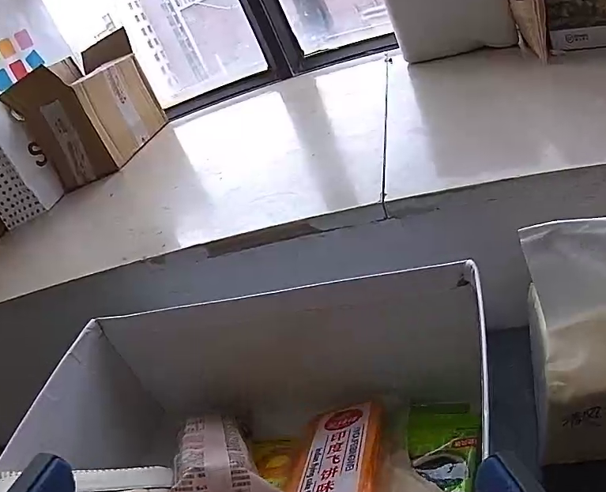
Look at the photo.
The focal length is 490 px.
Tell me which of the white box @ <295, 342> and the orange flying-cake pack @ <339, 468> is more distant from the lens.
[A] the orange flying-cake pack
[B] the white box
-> B
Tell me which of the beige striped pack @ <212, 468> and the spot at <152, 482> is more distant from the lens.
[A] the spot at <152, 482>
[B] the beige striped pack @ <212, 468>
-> A
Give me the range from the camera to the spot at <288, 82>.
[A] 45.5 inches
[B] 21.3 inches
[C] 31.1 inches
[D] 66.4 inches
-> C
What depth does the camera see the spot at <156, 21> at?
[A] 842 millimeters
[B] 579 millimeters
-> A
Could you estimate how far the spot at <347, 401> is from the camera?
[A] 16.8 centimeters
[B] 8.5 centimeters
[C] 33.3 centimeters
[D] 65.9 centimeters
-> C
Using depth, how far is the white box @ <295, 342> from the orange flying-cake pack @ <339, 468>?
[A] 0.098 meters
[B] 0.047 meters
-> A
